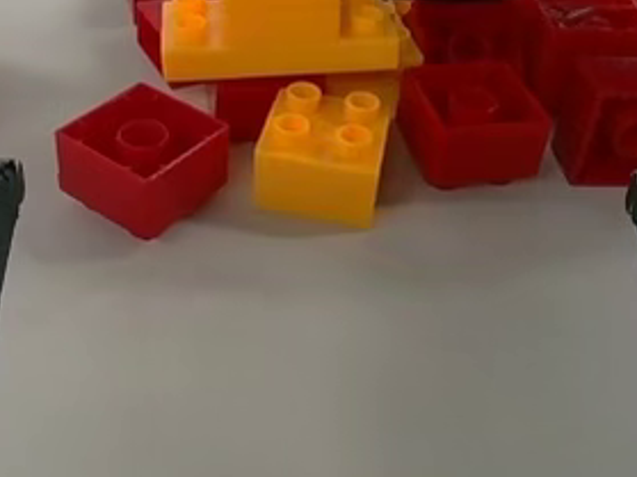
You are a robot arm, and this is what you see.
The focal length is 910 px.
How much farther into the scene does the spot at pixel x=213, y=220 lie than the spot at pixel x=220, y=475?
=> 5.4 cm
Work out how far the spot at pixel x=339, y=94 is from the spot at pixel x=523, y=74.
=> 5.9 cm
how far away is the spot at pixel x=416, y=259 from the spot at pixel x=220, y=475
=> 7.9 cm
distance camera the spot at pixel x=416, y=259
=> 23.0 cm
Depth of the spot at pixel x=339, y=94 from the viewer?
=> 24.5 cm
